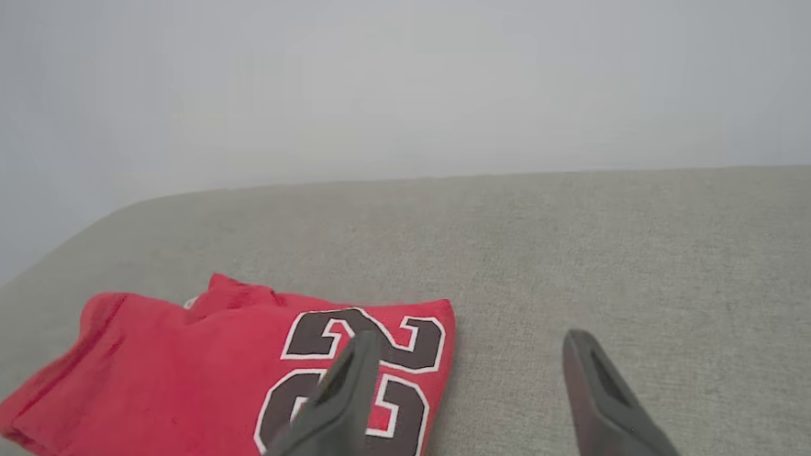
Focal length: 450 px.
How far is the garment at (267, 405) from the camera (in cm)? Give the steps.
Physical size ≈ 22.3 cm
Opposite edges: (1, 403), (439, 407)
Size in the image = √((439 - 1)² + (407 - 403)²) = 438 px
Depth = focal length · physical size / size in the image = 450 · 22.3 / 438 = 22.9 cm
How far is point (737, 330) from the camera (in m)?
0.247
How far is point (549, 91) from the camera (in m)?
0.556
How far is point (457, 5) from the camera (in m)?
0.515
